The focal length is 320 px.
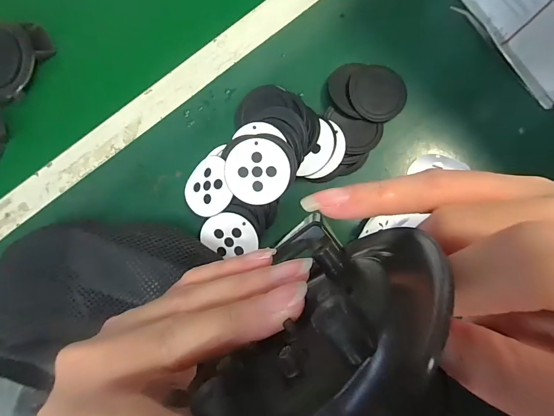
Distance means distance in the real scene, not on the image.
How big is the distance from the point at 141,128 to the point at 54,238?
5.58 inches

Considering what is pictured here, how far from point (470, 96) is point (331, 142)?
0.212 metres

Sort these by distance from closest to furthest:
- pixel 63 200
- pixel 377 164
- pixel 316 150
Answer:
pixel 316 150 < pixel 63 200 < pixel 377 164

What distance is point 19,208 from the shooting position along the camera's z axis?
0.355 meters

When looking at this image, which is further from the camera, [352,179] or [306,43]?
[352,179]

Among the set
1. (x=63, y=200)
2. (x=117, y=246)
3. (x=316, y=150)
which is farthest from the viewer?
(x=63, y=200)

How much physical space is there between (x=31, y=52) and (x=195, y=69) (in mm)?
184

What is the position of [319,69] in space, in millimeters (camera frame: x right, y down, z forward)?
(46, -150, 345)

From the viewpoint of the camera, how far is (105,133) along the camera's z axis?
0.356 meters

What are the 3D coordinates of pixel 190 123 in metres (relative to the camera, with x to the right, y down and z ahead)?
(-0.096, -0.093, 0.351)

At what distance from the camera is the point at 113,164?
353 mm

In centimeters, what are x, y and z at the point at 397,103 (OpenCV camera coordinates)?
(12.5, -10.9, 33.0)

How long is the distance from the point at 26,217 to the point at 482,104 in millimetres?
545

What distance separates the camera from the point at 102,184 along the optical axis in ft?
1.151

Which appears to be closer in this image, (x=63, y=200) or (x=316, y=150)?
(x=316, y=150)

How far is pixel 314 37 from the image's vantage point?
34.5 centimetres

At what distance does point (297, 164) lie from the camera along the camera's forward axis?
308 mm

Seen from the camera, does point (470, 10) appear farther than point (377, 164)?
No

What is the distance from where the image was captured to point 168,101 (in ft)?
1.162

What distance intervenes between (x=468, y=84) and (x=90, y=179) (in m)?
0.455

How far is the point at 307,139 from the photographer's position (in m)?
0.314

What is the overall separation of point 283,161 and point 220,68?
0.454 feet

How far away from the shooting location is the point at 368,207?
9.7 cm
